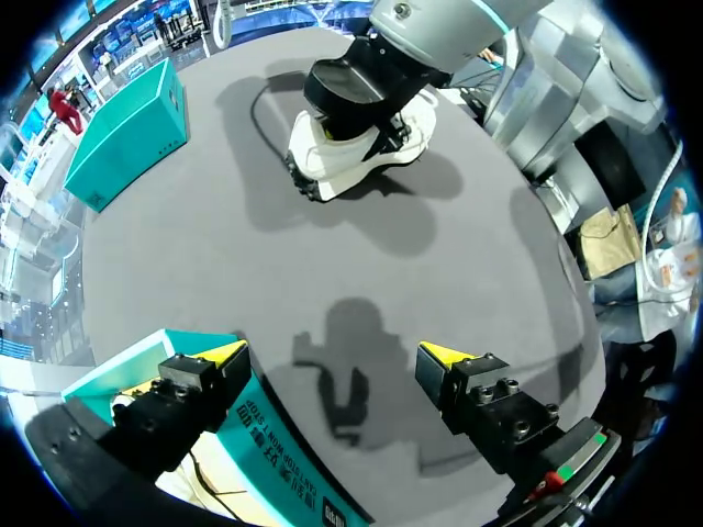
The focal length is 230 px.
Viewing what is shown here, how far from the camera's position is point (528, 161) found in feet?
1.906

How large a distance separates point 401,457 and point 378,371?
5.41 inches

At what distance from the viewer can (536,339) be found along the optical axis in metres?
0.275

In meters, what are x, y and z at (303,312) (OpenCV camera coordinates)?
(-0.050, 0.061, 0.278)

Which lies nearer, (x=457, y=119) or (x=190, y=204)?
(x=190, y=204)

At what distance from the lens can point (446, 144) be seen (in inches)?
14.88

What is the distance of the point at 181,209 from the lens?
0.313 metres

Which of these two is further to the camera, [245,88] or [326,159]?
[245,88]

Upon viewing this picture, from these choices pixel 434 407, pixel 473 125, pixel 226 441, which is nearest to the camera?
pixel 226 441

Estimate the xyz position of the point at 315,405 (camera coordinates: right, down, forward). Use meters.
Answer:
(-0.035, 0.174, 0.244)

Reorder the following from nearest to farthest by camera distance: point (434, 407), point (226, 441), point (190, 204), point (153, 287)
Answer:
point (226, 441), point (434, 407), point (153, 287), point (190, 204)

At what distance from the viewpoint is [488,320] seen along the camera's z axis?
28.4cm

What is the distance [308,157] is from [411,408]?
13.34 inches

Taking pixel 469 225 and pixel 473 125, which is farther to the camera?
pixel 473 125

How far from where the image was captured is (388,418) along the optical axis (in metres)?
0.242

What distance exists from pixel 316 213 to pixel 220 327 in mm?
205

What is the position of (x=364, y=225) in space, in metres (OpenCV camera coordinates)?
(0.027, -0.051, 0.317)

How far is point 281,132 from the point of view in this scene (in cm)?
36.7

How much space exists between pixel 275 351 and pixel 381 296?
15.0cm

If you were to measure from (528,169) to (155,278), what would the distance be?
3.631 feet

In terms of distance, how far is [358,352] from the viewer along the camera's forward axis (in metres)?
0.267

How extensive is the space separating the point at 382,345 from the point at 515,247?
282 millimetres

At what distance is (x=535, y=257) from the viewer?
317mm
